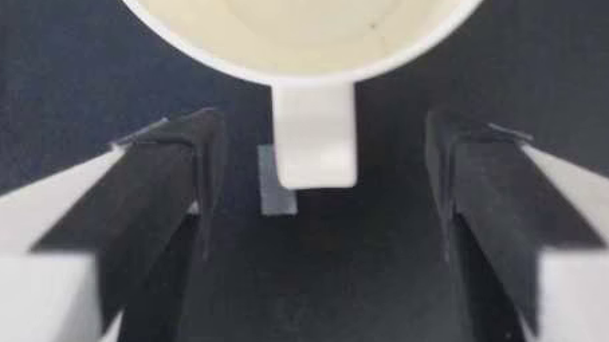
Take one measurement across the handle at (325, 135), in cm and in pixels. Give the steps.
True size ≈ 1.6 cm
Edge pixels: (274, 137), (356, 134)
Apparent size = √((356 - 274)² + (137 - 134)²) = 82 px
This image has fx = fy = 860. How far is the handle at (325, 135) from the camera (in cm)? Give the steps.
Depth = focal length × true size / apparent size = 860 × 1.6 / 82 = 16.8 cm
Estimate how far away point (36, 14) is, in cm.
23.1
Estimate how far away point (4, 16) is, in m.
0.231
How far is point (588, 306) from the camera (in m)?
0.063
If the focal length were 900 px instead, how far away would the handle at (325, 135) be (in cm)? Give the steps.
Depth = focal length × true size / apparent size = 900 × 1.6 / 82 = 17.6 cm
